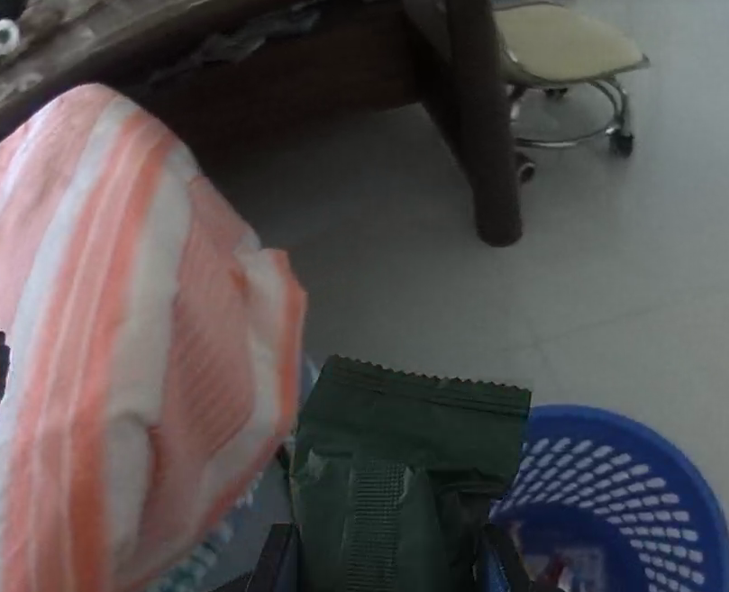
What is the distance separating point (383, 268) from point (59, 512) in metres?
0.701

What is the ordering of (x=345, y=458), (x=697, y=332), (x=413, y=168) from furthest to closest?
1. (x=413, y=168)
2. (x=697, y=332)
3. (x=345, y=458)

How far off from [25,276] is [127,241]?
0.265ft

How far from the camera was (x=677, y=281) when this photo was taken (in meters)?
0.740

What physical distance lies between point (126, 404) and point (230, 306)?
10.8 cm

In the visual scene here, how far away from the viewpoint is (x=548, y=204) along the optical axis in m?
0.883

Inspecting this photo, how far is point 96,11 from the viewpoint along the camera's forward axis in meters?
0.685

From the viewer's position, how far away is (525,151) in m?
0.974

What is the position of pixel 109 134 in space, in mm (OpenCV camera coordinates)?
(-198, -133, 393)

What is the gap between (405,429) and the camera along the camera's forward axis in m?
0.113

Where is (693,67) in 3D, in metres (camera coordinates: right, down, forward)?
(0.802, -0.617, 1.142)

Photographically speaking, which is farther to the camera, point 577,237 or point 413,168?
point 413,168

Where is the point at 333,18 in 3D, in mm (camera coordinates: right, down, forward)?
(-54, -479, 869)

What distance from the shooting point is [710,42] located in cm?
122.6

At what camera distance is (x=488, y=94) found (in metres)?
0.666

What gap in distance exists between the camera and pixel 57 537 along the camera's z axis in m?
0.181

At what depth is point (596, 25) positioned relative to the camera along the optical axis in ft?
2.843

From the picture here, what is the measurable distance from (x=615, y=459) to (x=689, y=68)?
1.195 meters

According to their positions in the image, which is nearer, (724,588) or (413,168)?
(724,588)

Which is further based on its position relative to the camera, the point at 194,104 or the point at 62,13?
the point at 194,104

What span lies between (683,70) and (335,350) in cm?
110.2

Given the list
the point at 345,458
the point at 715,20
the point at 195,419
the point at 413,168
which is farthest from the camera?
the point at 715,20

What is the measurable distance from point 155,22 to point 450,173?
0.601 m
